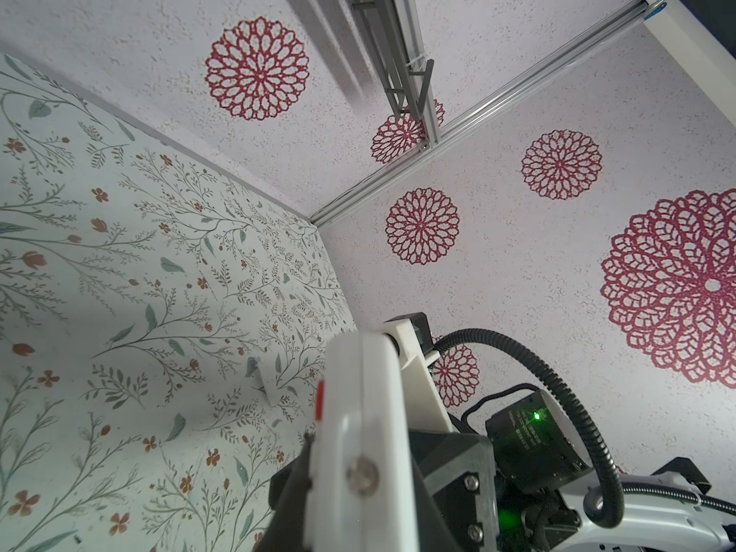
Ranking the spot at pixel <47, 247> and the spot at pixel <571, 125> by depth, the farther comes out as the spot at pixel <571, 125>.
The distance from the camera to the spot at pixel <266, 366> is 45 cm.
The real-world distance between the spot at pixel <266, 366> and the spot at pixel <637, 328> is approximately 78 cm.
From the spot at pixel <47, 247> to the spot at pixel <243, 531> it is 31 cm.
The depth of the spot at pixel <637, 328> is 70 cm.
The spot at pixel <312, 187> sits 84 cm from the camera.
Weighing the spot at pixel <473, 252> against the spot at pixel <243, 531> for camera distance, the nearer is the spot at pixel <243, 531>.
